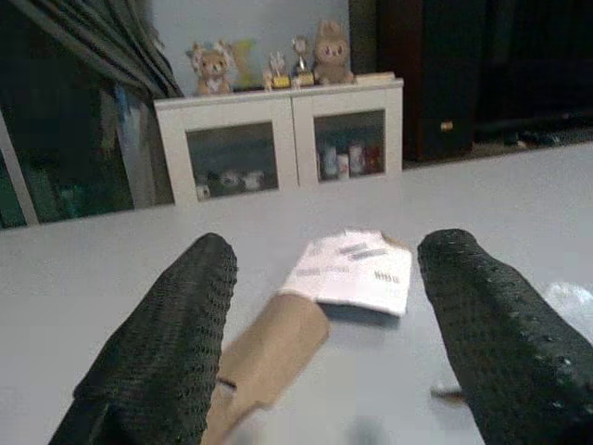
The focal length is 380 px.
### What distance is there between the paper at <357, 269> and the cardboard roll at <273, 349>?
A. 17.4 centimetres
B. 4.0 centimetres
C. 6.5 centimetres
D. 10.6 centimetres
D.

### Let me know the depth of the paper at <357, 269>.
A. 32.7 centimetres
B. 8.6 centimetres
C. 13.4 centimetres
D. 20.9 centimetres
A.

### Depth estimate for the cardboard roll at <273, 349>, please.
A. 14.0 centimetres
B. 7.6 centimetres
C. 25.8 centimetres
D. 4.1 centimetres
C.

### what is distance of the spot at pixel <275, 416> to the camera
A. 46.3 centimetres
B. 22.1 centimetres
B.

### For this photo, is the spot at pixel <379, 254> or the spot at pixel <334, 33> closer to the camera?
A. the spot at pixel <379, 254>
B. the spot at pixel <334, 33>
A.

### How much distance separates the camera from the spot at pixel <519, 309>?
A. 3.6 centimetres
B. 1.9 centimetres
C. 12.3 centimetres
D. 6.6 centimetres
D.

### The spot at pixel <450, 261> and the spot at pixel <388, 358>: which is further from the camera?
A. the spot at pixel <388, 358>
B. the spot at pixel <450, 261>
A.

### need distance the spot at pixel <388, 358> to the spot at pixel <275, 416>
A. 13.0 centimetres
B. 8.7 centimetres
B.

